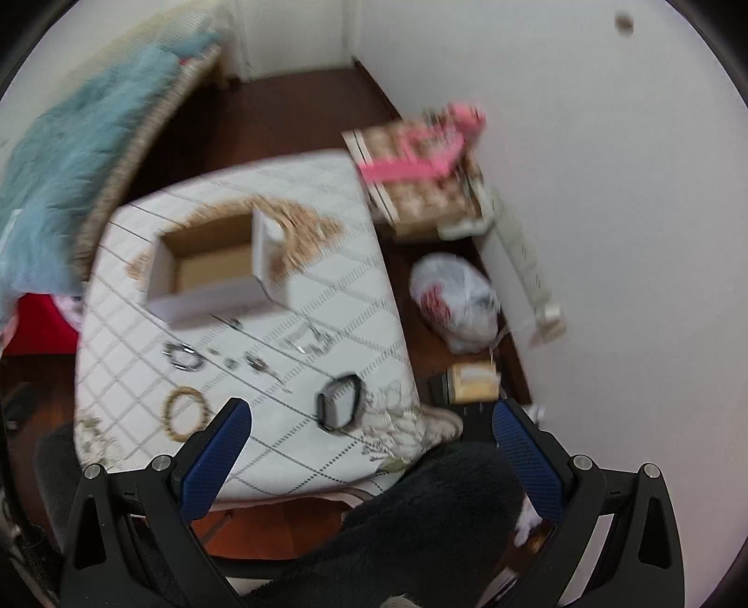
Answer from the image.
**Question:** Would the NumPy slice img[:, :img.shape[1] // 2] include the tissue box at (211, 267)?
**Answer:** Yes.

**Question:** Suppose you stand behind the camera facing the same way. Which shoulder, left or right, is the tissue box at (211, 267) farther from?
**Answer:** Right.

